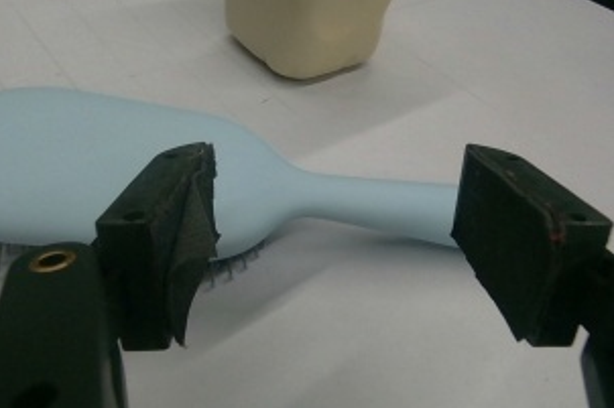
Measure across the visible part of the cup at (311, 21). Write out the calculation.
Physical size ≈ 9.5 cm
Edge pixels: (226, 21), (383, 21)
Size in pixels = 383 - 226 = 157 px
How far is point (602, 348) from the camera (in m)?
0.074
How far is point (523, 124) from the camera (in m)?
0.280
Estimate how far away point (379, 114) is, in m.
0.261
